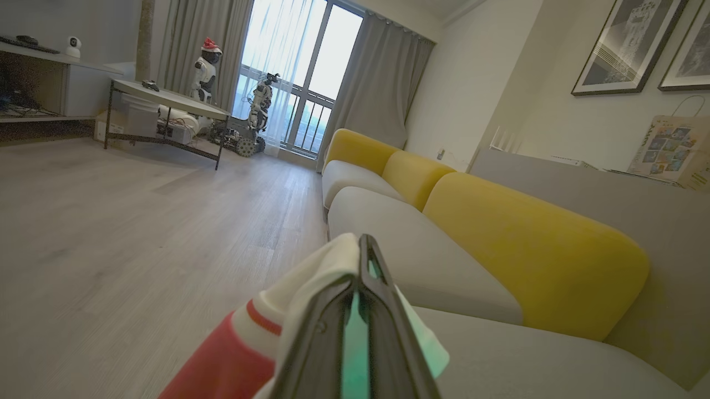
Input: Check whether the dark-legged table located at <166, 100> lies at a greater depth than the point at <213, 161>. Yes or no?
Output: No.
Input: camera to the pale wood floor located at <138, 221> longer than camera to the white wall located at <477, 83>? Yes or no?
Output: No.
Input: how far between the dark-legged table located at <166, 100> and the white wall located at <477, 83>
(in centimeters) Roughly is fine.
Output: Around 239 centimeters.
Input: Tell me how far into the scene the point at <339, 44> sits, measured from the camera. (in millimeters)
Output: Around 3660 millimeters.
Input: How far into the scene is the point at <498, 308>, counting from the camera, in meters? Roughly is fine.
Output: Around 0.84 meters.
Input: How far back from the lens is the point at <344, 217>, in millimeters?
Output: Around 1349 millimeters.
